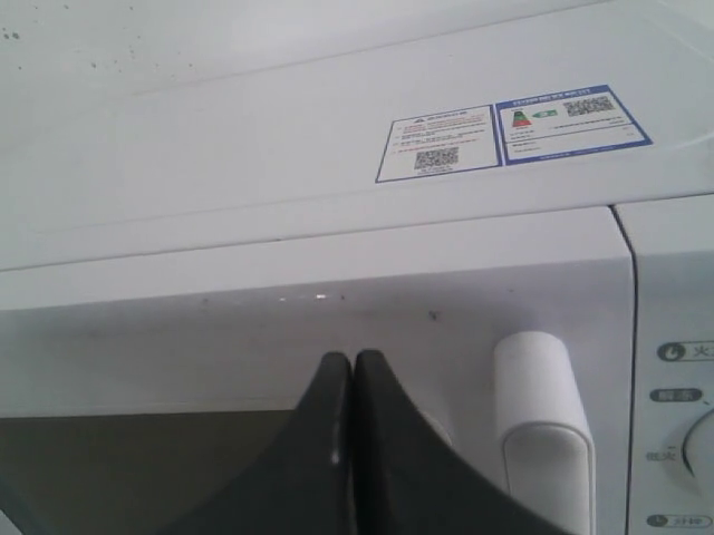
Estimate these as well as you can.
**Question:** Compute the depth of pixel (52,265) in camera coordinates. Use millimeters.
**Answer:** 215

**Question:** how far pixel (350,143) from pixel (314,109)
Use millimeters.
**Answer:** 73

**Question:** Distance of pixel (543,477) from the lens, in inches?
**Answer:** 5

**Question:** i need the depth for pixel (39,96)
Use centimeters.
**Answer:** 50

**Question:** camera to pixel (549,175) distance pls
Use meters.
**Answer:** 0.18

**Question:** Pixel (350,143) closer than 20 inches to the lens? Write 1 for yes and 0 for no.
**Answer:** 1

